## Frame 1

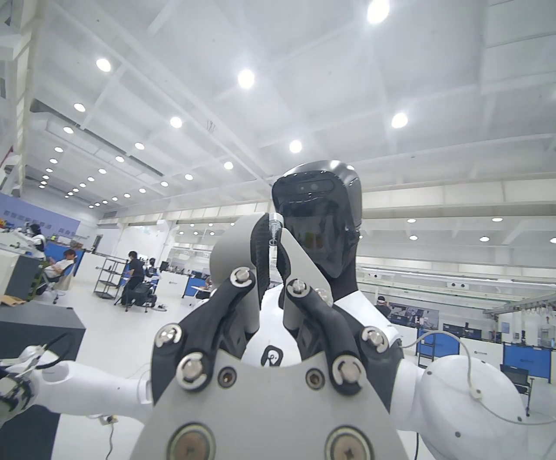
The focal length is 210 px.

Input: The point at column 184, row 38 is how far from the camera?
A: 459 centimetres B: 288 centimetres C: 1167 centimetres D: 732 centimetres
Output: B
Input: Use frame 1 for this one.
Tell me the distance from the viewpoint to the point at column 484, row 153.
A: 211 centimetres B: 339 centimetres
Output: B
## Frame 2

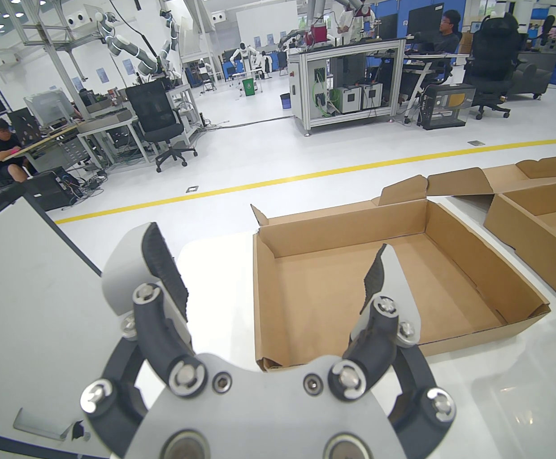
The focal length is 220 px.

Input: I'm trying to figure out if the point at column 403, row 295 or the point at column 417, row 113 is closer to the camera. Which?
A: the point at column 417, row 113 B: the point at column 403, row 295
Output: B
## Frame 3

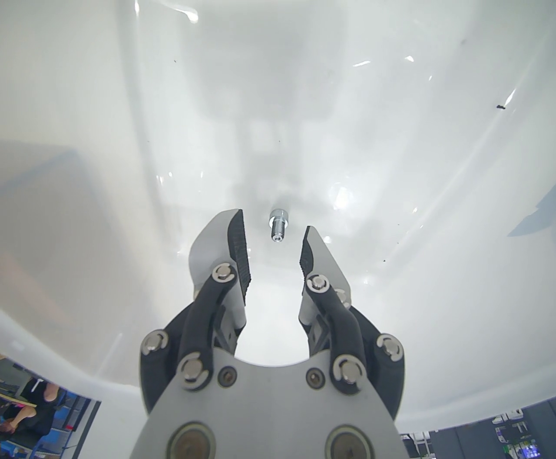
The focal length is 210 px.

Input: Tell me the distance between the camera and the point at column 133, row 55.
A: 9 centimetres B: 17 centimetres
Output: A
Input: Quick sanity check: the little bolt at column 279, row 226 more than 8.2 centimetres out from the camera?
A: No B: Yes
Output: B
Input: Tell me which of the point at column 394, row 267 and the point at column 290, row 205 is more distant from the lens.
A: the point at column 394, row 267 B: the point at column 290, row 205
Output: A
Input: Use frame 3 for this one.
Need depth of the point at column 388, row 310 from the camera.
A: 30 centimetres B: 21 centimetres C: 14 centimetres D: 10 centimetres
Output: B
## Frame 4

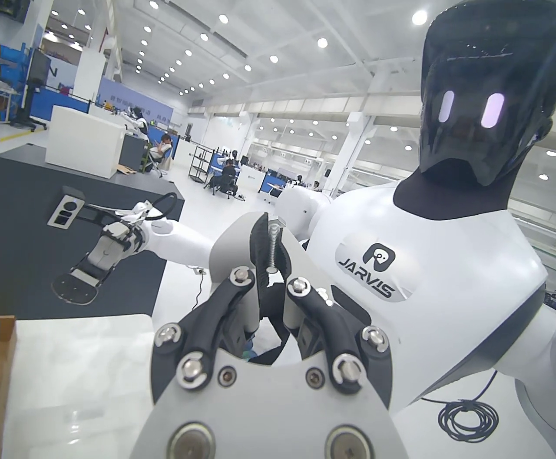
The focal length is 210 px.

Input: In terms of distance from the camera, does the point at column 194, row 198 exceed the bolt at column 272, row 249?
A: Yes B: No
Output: A
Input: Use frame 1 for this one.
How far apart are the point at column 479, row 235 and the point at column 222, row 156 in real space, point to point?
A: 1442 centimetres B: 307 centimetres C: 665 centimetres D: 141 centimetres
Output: C
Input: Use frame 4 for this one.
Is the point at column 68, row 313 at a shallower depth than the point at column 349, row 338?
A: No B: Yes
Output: A
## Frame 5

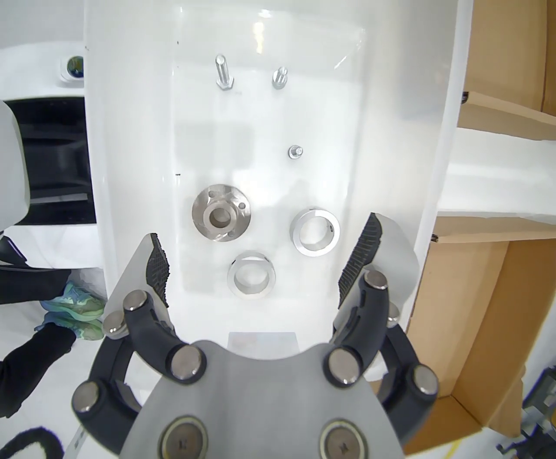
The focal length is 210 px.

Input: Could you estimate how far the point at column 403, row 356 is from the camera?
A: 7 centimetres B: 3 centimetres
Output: A
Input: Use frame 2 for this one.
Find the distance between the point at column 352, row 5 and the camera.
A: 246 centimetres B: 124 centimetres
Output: A
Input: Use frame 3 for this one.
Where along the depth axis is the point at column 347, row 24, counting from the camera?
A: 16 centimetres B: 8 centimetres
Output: B
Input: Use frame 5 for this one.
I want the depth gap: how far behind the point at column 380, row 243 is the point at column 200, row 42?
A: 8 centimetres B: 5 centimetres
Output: A
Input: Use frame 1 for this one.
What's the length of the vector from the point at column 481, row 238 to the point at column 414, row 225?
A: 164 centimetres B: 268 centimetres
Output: A
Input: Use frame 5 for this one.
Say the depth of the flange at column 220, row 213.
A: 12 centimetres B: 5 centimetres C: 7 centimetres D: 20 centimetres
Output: D
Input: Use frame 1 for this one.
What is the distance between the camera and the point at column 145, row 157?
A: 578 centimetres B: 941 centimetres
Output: A
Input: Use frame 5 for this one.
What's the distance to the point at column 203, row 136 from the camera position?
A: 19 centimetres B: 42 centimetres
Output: A
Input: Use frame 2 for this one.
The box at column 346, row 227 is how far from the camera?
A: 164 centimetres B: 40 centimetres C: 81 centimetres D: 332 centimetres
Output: B
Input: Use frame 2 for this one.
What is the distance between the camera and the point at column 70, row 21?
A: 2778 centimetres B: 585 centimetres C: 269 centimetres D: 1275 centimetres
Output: C
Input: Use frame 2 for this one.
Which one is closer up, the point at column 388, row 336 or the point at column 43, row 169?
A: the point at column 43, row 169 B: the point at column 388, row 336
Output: B
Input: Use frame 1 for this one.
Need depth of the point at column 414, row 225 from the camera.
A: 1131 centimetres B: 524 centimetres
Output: B
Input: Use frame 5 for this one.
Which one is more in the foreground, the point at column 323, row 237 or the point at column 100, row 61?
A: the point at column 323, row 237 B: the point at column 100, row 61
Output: B
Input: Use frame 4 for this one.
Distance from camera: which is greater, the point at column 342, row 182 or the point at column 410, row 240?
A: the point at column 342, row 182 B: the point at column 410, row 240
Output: A
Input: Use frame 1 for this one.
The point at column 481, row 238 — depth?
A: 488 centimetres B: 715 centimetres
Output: A
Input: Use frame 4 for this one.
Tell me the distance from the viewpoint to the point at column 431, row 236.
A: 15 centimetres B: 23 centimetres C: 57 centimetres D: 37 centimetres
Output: B
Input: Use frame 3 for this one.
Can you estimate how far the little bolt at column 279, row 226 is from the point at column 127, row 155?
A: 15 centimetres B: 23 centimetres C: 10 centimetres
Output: C
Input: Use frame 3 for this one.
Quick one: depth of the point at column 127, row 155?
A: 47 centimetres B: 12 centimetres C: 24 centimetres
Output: B
